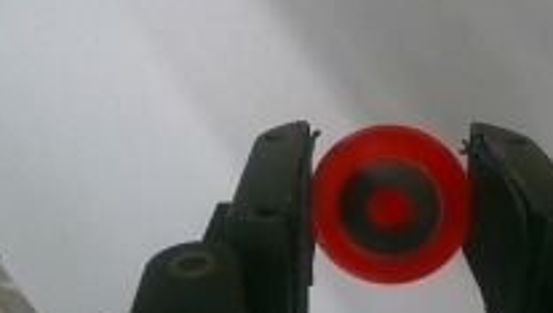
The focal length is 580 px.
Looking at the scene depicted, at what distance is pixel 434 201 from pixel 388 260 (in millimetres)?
12

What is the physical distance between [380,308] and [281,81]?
106mm

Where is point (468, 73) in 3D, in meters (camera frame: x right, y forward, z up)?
(0.083, 0.241, 0.035)

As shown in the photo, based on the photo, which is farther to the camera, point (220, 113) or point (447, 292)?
point (220, 113)

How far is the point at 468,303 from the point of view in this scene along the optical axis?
0.232 m

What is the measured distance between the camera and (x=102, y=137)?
0.875 ft

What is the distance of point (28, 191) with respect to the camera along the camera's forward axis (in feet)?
0.886

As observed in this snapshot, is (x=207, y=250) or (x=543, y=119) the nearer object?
(x=207, y=250)

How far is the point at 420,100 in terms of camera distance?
24.4 cm

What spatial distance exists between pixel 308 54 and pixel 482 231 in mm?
173

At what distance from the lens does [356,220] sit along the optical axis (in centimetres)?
8.9

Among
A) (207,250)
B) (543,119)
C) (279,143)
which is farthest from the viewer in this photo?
(543,119)

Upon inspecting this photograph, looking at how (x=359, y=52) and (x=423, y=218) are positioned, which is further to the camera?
(x=359, y=52)

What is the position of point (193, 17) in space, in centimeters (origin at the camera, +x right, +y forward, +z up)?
(-3.6, 26.5, 6.2)

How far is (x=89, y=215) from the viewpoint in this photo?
264mm

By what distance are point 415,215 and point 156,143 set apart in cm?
19.1

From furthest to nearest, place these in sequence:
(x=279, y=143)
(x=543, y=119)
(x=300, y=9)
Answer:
1. (x=300, y=9)
2. (x=543, y=119)
3. (x=279, y=143)

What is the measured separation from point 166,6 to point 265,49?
5.0cm

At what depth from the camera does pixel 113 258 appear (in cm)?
26.1

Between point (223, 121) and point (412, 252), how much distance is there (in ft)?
0.583

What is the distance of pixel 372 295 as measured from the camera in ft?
0.786

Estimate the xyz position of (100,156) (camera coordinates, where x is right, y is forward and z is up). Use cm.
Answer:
(-7.7, 26.6, 0.0)

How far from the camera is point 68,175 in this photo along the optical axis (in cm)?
26.8
